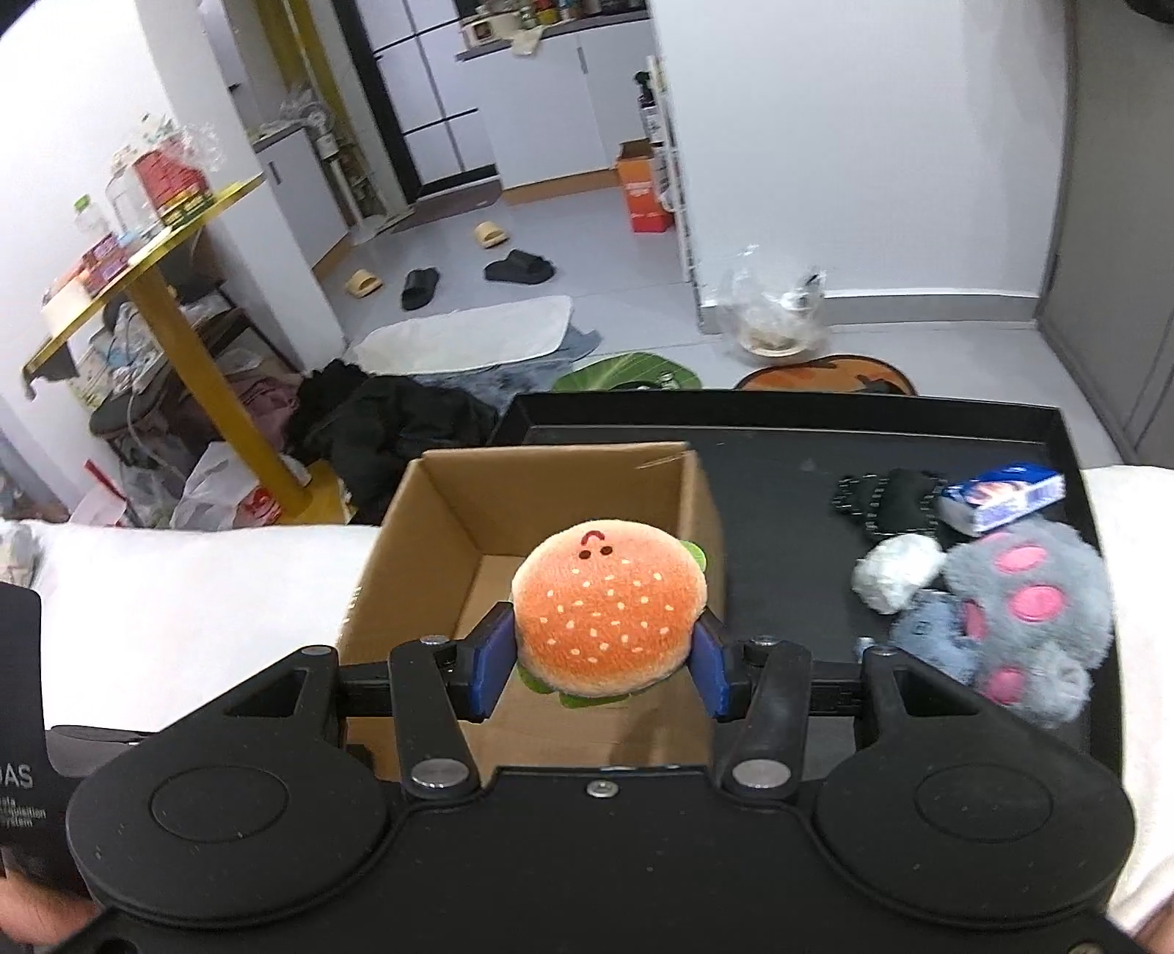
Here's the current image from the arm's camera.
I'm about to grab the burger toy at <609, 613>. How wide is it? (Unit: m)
approx. 0.046 m
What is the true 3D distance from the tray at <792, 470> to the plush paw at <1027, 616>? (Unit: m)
approx. 0.182 m
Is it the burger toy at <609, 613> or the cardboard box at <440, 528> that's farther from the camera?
the cardboard box
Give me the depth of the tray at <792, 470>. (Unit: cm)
approx. 34.3 cm
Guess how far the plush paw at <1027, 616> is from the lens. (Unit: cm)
approx. 19.1 cm
